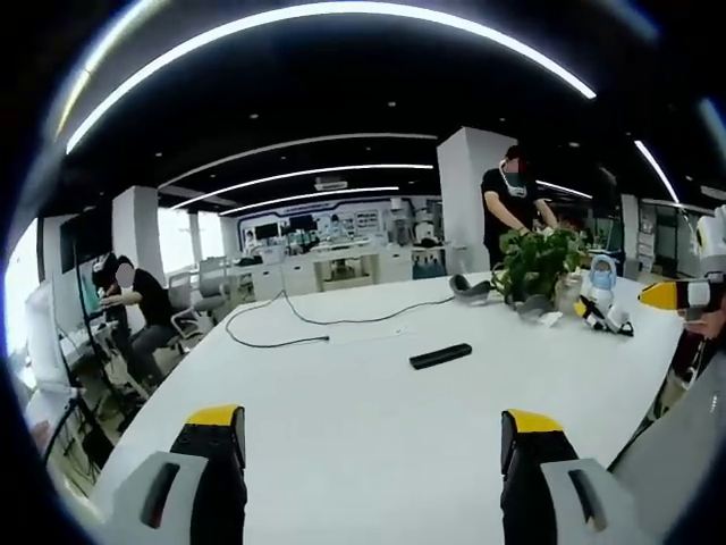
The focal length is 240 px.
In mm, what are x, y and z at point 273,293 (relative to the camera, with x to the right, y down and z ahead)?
(-1125, 30, 2498)

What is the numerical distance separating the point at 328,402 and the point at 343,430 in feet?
0.27

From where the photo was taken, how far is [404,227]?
119.73 inches

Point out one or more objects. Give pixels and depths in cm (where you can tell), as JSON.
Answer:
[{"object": "remote control", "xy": [441, 355], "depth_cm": 50.1}, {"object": "black cable", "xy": [307, 320]}, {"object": "white table", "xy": [339, 433], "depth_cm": 32.5}, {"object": "potted plant", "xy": [533, 263], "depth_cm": 65.2}]

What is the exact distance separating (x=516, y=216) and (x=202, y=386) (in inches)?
70.97

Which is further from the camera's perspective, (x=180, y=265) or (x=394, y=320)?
(x=180, y=265)

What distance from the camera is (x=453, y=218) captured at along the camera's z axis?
2853mm

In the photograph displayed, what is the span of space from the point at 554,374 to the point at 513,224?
4.006 ft

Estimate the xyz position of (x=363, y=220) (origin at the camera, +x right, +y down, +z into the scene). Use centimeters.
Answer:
(-21.9, -130.8, 435.5)

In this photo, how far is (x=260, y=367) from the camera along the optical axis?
1.754ft

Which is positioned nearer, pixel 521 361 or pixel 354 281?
pixel 521 361

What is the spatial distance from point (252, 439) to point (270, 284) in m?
2.40

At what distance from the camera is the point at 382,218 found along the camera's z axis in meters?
4.38

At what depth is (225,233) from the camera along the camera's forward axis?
4.18m

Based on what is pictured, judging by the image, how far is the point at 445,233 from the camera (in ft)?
10.28

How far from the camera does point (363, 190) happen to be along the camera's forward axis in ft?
14.42

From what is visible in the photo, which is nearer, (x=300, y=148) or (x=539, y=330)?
(x=539, y=330)

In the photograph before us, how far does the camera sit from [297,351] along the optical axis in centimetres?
61.2
